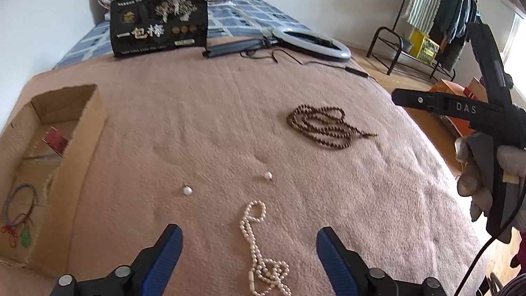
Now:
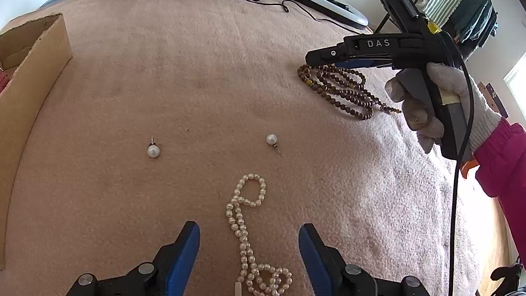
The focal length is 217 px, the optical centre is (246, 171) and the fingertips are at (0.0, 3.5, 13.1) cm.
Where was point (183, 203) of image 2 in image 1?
[211, 223]
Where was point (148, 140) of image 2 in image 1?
[182, 183]
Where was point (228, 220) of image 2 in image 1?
[241, 232]
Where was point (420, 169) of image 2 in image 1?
[400, 180]
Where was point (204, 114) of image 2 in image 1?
[219, 163]
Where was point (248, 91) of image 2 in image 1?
[249, 142]
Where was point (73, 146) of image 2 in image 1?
[125, 189]
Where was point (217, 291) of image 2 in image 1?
[236, 279]
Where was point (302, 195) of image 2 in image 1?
[293, 212]
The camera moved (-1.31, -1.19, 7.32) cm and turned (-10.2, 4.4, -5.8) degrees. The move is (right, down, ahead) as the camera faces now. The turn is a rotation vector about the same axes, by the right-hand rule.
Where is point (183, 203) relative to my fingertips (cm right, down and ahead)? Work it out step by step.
In image 1: (211, 223)
Lens distortion: small
Corrected for the turn = (211, 223) rotated by (10.2, -4.4, 5.8) degrees = (192, 179)
Parallax in y = 179 - 203 = -24 px
Pixels from centre = 179 - 171 = 8 px
Depth = (focal length * move down - pixels from centre * move ahead) / parallax = (217 * (-1.19) - 8 * 7.32) / (-24) = (-258.23 - 58.56) / (-24) = -316.79 / (-24) = 13.2 cm
Right of the camera ~ -4.0 cm
Down from the camera ~ 2.0 cm
From the fingertips = (right, down, depth) - fingertips = (-4.0, 2.0, 13.2) - (0.0, 3.5, 13.1) = (-4.0, -1.5, 0.1) cm
Would closing now pinch that exact spot? maybe
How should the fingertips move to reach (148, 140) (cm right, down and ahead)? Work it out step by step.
In image 1: (182, 183)
Lens distortion: too large to triangulate
Estimated depth ~ 15.0 cm
Right of the camera ~ -7.4 cm
Down from the camera ~ -2.3 cm
From the fingertips = (right, down, depth) - fingertips = (-7.4, -2.3, 15.0) - (0.0, 3.5, 13.1) = (-7.4, -5.8, 1.9) cm
Would closing now pinch that exact spot? no
